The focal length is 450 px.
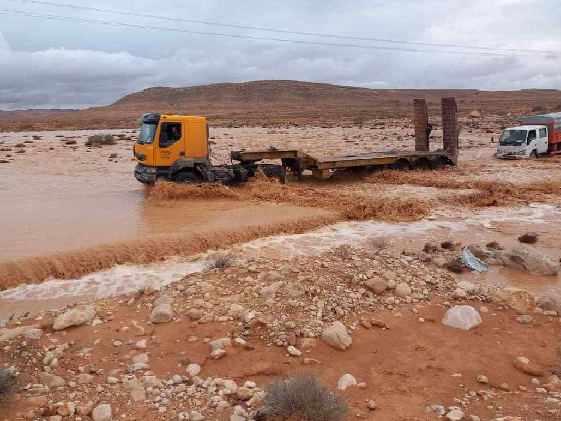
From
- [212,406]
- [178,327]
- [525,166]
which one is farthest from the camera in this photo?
[525,166]

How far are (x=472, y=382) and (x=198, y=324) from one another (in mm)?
3438

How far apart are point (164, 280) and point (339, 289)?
142 inches

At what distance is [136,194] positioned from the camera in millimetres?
15950

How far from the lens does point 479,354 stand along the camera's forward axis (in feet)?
17.7

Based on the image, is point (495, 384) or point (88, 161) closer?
point (495, 384)

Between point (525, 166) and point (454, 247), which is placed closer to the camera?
point (454, 247)

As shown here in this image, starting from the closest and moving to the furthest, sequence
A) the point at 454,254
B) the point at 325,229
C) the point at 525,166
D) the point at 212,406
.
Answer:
1. the point at 212,406
2. the point at 454,254
3. the point at 325,229
4. the point at 525,166

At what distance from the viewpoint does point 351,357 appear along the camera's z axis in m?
5.35

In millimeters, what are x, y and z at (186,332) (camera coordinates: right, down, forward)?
(-1239, 1601, 5909)

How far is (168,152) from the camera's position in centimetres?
1426

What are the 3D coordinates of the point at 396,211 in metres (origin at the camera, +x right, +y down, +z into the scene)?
(3.46, 0.02, 13.39)

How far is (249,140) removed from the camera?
34298 millimetres

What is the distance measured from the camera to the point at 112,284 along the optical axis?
28.1 ft

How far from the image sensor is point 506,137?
2377cm

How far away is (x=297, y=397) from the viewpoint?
4010 mm

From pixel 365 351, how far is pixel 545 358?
2.12 meters

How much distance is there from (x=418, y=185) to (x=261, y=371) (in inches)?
542

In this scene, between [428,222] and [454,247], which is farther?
[428,222]

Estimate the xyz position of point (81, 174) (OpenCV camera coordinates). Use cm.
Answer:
(-902, -165, 2043)

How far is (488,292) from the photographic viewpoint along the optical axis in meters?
6.99

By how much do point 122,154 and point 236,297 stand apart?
75.4 feet

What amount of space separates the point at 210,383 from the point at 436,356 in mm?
2662
